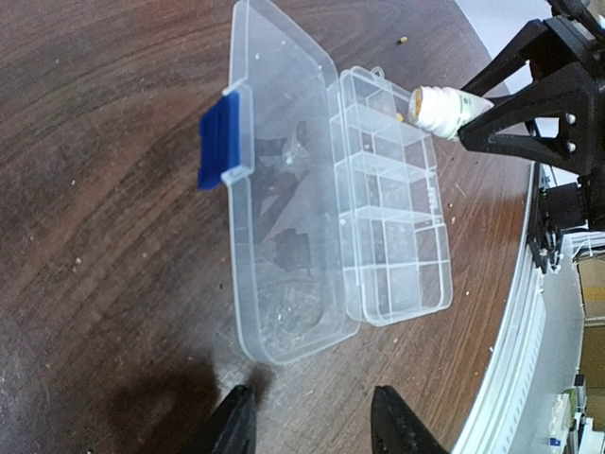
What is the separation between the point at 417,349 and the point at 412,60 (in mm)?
219

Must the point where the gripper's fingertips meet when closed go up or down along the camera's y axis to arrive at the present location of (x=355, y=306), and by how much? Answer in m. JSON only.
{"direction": "up", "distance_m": 0.023}

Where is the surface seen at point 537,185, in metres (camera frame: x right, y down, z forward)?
(0.333, -0.074, 0.382)

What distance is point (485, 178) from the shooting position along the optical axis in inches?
10.59

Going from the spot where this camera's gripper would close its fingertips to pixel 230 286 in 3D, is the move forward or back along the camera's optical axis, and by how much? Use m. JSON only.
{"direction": "forward", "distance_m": 0.019}

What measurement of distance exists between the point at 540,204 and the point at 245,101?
1.426ft

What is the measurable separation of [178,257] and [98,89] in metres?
0.07

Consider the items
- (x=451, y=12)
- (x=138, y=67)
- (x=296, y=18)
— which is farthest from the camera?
(x=451, y=12)

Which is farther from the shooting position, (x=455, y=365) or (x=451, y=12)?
(x=451, y=12)

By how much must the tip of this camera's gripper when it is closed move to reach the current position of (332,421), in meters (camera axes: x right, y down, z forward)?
(0.009, 0.031, 0.035)

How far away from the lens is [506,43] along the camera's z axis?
0.40 metres

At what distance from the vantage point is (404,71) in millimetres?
212

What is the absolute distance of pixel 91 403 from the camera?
2.96 inches

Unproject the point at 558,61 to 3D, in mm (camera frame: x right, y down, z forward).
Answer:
(141, -100, 124)

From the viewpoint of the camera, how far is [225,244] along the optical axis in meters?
0.11

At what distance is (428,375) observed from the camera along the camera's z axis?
0.17 meters

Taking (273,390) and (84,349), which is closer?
(84,349)

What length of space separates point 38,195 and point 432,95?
18.2 cm

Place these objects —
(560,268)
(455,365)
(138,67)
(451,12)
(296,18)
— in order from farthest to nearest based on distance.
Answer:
(560,268) → (451,12) → (455,365) → (296,18) → (138,67)

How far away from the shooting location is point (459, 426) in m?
0.19

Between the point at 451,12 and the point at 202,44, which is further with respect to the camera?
the point at 451,12

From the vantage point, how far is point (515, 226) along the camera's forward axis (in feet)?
1.01

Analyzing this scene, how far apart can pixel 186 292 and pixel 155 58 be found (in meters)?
0.09

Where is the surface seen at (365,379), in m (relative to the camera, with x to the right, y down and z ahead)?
(0.027, 0.070, 0.143)

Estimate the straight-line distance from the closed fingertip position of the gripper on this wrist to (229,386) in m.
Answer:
0.03

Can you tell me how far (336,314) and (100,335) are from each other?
0.296 feet

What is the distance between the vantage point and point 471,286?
21.8 centimetres
